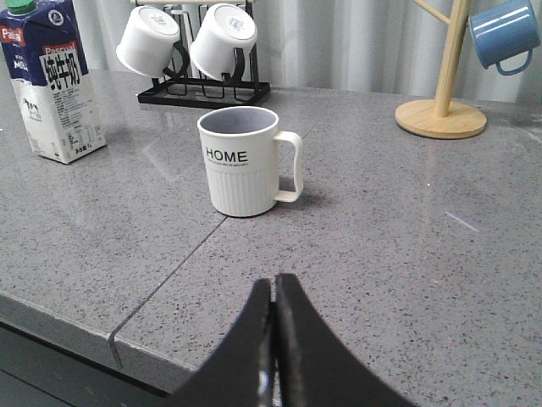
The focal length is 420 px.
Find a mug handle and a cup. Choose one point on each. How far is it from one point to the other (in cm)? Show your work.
Mug handle: pixel (283, 136), depth ≈ 41.4 cm
Cup: pixel (240, 136), depth ≈ 39.2 cm
Gap in the image plane ≈ 4.2 cm
Depth gap = 41.4 - 39.2 = 2.2 cm
Total distance = sqrt(gap in the image plane^2 + depth gap^2) = sqrt(4.2^2 + 2.2^2) = 4.7 cm
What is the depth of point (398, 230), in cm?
41.1
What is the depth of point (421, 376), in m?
0.275
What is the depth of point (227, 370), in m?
0.071
